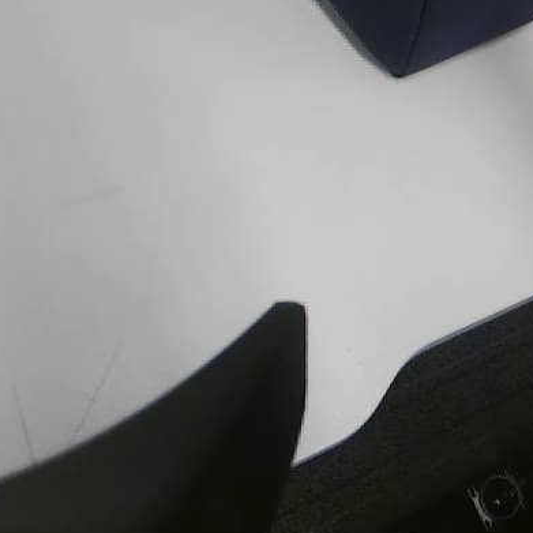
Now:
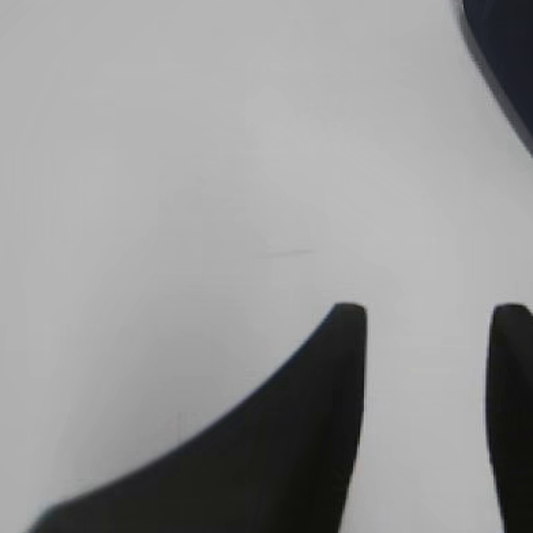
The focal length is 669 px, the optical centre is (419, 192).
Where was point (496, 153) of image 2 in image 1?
[311, 45]
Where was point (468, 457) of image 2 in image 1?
[329, 357]
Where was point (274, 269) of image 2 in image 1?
[91, 215]
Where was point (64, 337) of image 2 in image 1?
out of view
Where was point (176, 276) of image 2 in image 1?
out of view
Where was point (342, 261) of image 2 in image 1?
[166, 192]
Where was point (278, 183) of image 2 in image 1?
[73, 117]
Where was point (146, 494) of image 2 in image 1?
on the gripper
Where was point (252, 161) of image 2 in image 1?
[36, 96]
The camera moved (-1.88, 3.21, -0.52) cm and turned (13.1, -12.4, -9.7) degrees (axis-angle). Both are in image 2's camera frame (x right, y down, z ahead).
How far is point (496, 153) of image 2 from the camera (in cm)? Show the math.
In image 1: (311, 45)
Lens distortion: small
Without the rotation = (311, 45) rotated by (-13.1, 12.4, 9.7) degrees = (470, 197)
Disparity in y = 197 - 153 = 44 px
Pixels from centre = 197 - 192 = 5 px
Depth = (focal length * move down - pixels from centre * move ahead) / disparity = (669 * 3.21 - 5 * (-0.52)) / 44 = (2147.49 - (-2.6)) / 44 = 2150.09 / 44 = 48.9 cm
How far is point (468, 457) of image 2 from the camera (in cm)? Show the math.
In image 1: (329, 357)
Lens distortion: small
Without the rotation = (329, 357) rotated by (-13.1, 12.4, 9.7) degrees = (431, 522)
Disparity in y = 522 - 457 = 65 px
Pixels from centre = 522 - 192 = 330 px
Depth = (focal length * move down - pixels from centre * move ahead) / disparity = (669 * 3.21 - 330 * (-0.52)) / 65 = (2147.49 - (-171.6)) / 65 = 2319.09 / 65 = 35.7 cm
